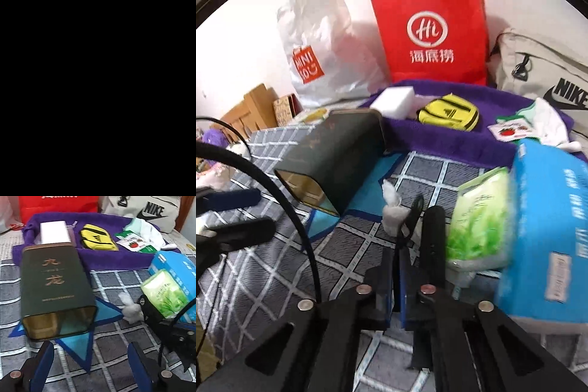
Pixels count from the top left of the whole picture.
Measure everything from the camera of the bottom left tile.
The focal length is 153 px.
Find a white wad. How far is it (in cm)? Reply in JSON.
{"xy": [130, 310], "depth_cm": 20.4}
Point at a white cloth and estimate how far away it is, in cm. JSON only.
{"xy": [150, 231], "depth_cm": 34.0}
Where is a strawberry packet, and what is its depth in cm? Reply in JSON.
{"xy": [134, 242], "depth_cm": 32.7}
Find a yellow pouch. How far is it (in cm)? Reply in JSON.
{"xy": [97, 240], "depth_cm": 29.7}
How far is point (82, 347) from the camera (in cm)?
18.4
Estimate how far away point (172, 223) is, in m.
0.462
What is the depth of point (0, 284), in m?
0.211
